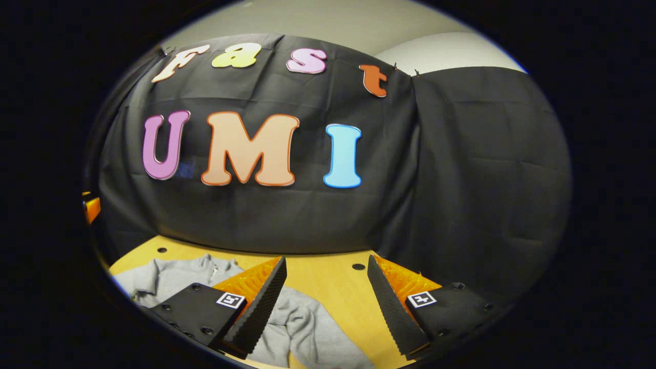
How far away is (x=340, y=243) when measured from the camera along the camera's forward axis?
69.7 centimetres

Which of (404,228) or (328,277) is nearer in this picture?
(328,277)

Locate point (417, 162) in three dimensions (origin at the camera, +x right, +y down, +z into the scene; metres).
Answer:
(0.510, -0.169, 0.830)

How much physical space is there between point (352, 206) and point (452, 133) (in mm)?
709

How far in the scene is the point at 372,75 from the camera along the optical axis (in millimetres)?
755

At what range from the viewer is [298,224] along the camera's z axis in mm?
639

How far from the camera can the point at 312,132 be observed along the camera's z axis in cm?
64.7

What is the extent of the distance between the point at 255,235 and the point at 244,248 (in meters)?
0.10

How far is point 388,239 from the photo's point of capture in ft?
2.52

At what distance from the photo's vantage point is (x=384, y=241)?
76.9cm

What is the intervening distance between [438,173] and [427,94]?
644 mm

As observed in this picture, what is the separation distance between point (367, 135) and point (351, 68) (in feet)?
1.62

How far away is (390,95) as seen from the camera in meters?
0.81

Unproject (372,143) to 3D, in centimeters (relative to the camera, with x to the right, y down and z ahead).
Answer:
(21.5, -25.1, 75.2)

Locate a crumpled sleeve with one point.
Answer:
(307,328)

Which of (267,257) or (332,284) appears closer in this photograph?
(332,284)

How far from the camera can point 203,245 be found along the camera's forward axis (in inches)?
21.41

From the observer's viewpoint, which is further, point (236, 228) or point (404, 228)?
point (404, 228)
